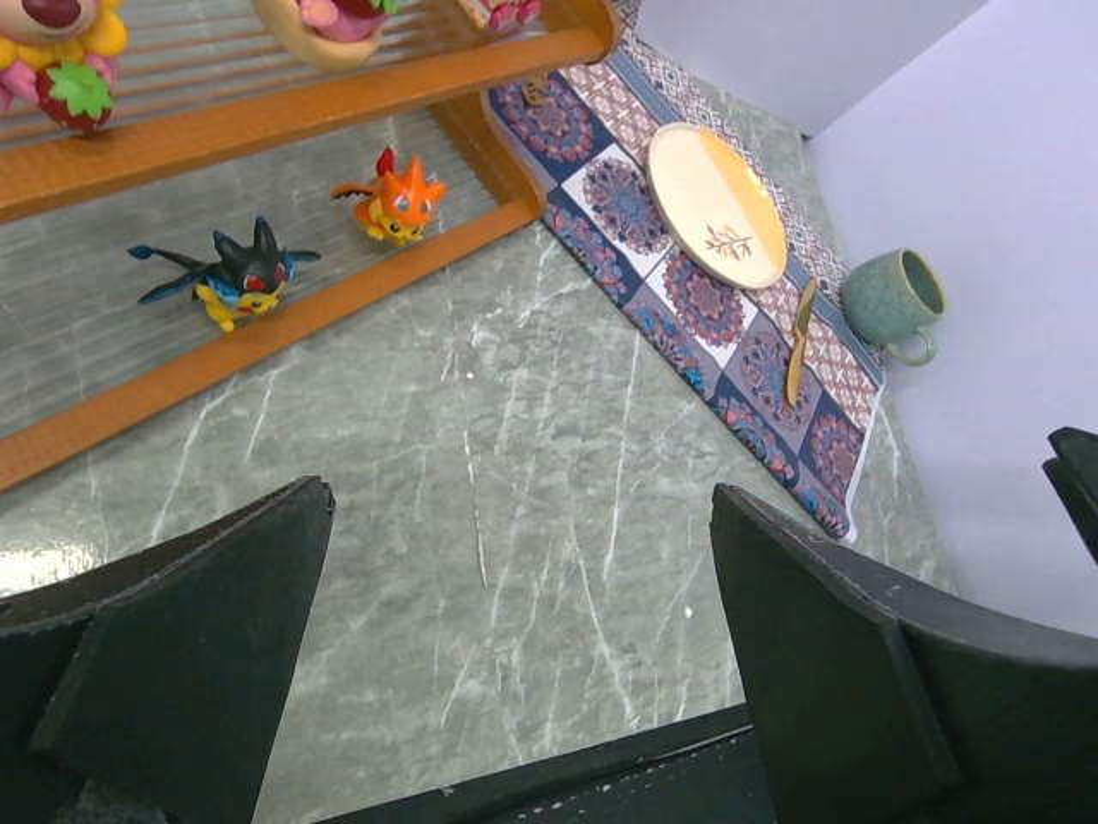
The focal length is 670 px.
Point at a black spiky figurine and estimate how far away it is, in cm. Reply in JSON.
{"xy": [227, 275], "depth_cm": 33.3}
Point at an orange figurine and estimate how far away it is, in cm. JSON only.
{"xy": [398, 193], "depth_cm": 40.1}
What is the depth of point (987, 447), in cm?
77.6
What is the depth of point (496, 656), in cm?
41.6
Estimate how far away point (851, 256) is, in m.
0.911
